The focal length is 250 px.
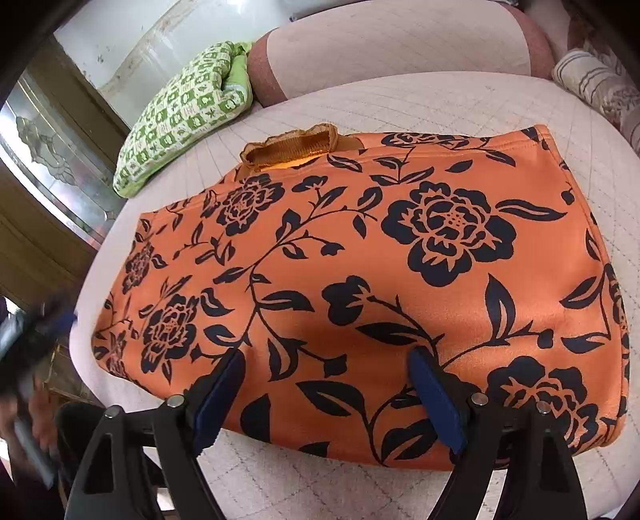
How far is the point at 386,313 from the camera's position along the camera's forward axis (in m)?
0.11

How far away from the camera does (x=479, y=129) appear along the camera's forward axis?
0.19m

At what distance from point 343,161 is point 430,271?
0.415ft

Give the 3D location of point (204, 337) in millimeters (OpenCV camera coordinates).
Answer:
(-77, 36, 147)

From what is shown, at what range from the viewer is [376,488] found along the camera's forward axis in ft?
0.30

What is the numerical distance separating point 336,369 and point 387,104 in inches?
13.47

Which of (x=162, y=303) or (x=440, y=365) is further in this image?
(x=162, y=303)

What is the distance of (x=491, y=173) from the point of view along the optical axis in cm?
12.8

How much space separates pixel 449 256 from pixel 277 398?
111 mm

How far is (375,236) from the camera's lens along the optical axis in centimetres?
13.7

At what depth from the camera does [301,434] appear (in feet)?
0.33

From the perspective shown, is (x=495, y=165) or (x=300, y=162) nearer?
(x=495, y=165)

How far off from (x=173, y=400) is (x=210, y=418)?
1.4 cm

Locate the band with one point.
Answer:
(292, 148)

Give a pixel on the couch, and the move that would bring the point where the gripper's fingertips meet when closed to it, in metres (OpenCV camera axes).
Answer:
(440,96), offset (0.166, -0.297, 0.120)

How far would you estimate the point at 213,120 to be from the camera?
0.45 meters

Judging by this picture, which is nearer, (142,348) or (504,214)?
(504,214)

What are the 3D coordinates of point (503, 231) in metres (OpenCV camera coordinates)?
(0.100, -0.027, 0.108)

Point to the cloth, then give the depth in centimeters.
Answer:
(360, 260), 13.3 centimeters

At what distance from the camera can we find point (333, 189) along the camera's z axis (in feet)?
0.57

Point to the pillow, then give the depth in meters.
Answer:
(184, 116), 0.427 meters
